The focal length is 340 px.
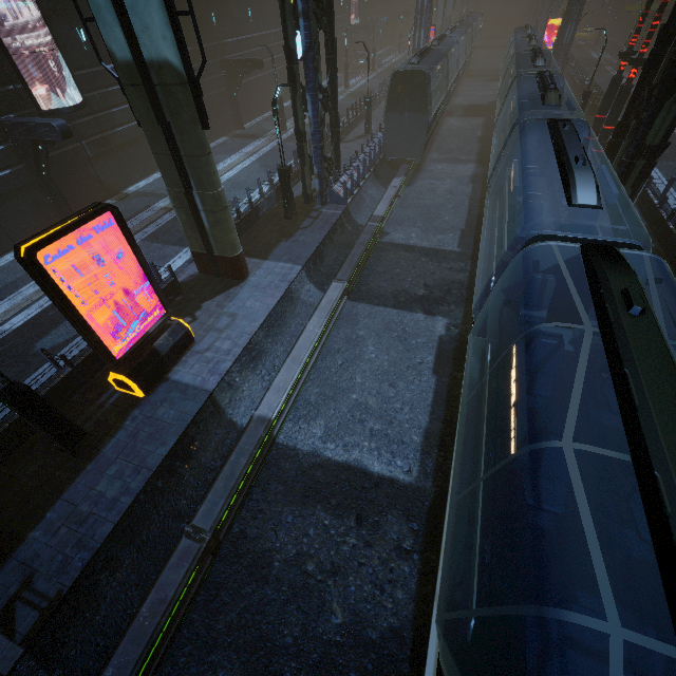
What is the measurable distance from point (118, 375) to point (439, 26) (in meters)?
66.6

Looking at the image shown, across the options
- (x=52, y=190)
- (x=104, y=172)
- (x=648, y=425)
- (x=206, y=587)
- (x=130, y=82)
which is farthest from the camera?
(x=104, y=172)

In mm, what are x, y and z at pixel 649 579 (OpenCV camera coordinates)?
(3561, 2763, 3869)

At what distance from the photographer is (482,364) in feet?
27.4

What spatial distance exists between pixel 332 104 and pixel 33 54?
14.4 m

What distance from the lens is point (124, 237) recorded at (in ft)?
29.6

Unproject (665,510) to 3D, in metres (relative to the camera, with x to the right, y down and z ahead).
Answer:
(2.63, 1.39, 2.71)

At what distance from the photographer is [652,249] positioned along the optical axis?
13.9 metres

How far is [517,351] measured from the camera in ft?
15.8

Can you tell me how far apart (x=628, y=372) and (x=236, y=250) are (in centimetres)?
1233

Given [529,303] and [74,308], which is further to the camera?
[74,308]

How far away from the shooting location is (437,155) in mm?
26062

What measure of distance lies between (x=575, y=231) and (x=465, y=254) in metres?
8.11

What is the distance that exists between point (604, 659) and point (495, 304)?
19.7 ft

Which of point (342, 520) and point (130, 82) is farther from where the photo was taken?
point (130, 82)

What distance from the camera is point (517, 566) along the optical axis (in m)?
5.21

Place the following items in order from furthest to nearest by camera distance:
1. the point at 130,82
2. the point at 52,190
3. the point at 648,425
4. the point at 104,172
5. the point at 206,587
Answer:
the point at 104,172 > the point at 52,190 > the point at 130,82 > the point at 206,587 > the point at 648,425

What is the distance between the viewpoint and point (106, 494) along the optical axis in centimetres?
810

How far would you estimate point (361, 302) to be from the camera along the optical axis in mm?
14281

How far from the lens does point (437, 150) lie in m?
26.9

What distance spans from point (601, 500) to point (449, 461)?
192 inches

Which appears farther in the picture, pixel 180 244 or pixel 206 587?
pixel 180 244

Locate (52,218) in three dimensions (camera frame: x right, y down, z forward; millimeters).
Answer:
(-15427, -6473, 18250)
